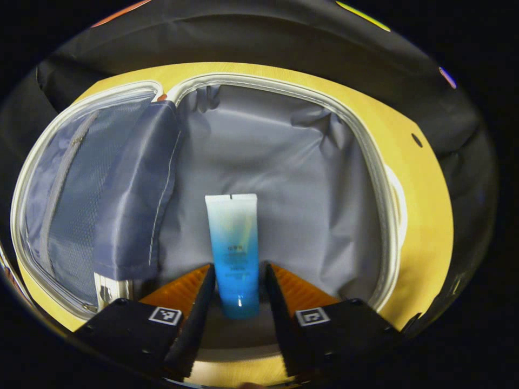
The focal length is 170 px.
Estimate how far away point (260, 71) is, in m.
0.27
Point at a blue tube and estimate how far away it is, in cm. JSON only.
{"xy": [232, 222], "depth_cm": 11.6}
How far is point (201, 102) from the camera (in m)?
0.17
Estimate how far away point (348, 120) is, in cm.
15.0
